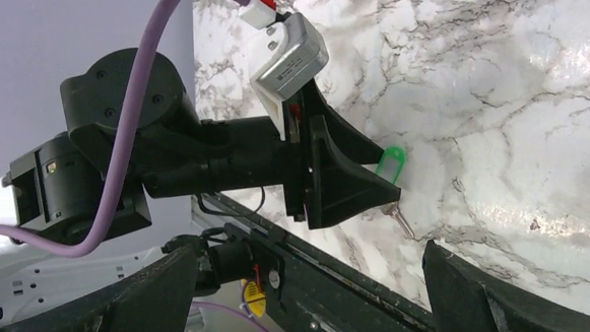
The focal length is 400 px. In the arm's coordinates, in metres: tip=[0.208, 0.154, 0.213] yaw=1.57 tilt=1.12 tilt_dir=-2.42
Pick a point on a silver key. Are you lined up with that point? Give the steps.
Silver key: at (394, 213)
Going straight down, the gripper lands at: (559, 201)
Error right in the image ~ -0.152 m
Error up in the image ~ -0.028 m
Image right, in the arm's axes = (cos(yaw), sin(yaw)) = (cos(1.57), sin(1.57)) = (0.001, 1.000)
Image up, in the arm's axes = (-sin(yaw), cos(yaw)) = (-1.000, 0.001)
Move = error right * image right + error up * image up = -0.152 * (0.001, 1.000) + (-0.028) * (-1.000, 0.001) = (0.028, -0.152) m
Target = tip + move = (0.208, 0.154) + (0.028, -0.152) = (0.236, 0.002) m
Distance to move = sqrt(0.028**2 + (-0.152)**2) = 0.155 m
Lined up (within 0.02 m)? 0.155 >= 0.02, so no
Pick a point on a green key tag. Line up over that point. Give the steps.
Green key tag: at (394, 157)
Going straight down, the gripper lands at: (559, 201)
Error right in the image ~ -0.148 m
Error up in the image ~ 0.027 m
Image right, in the arm's axes = (cos(yaw), sin(yaw)) = (cos(1.57), sin(1.57)) = (0.001, 1.000)
Image up, in the arm's axes = (-sin(yaw), cos(yaw)) = (-1.000, 0.001)
Move = error right * image right + error up * image up = -0.148 * (0.001, 1.000) + 0.027 * (-1.000, 0.001) = (-0.027, -0.148) m
Target = tip + move = (0.208, 0.154) + (-0.027, -0.148) = (0.181, 0.006) m
Distance to move = sqrt((-0.027)**2 + (-0.148)**2) = 0.150 m
Lined up to begin with (within 0.02 m)? 0.150 >= 0.02, so no
